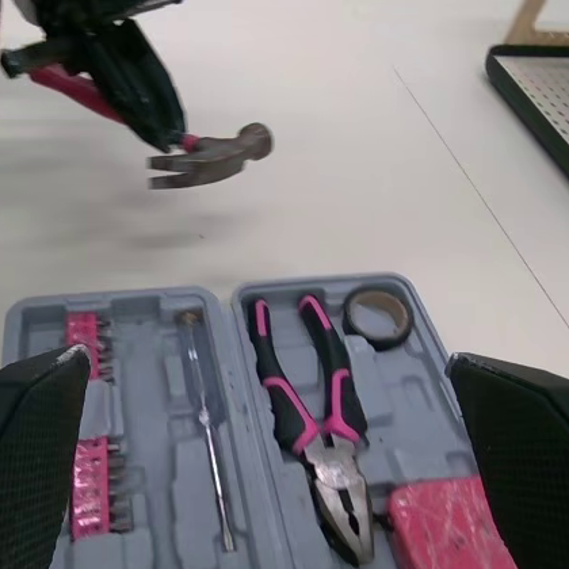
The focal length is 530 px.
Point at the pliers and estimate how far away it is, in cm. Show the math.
Position in the image: (327, 446)
Opposite edges: (277, 440), (364, 417)
Apparent size = sqrt((364 - 277)^2 + (440 - 417)^2) = 90 px
Physical size ≈ 5.0 cm
Distance from the camera = focal length * physical size / apparent size = 530 * 5.0 / 90 = 29.4 cm
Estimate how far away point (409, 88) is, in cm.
53.3
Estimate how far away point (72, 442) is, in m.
0.092
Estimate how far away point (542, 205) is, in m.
0.444
